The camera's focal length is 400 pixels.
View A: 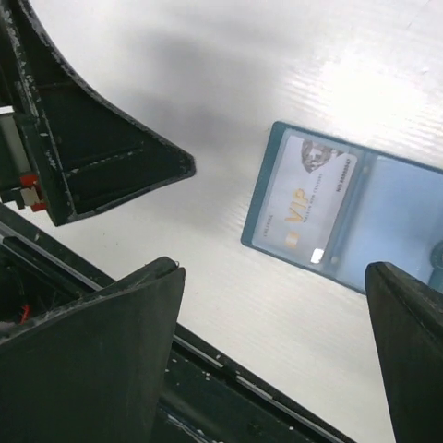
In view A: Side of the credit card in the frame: right.
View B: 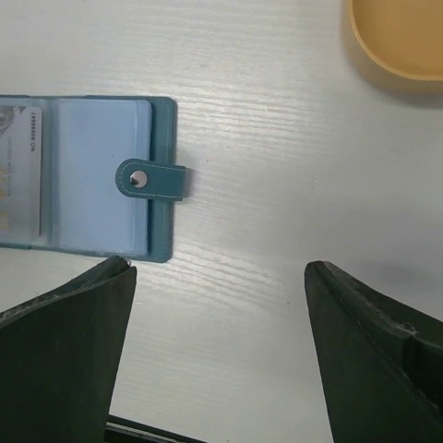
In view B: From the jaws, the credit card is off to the left as seen in the photo.
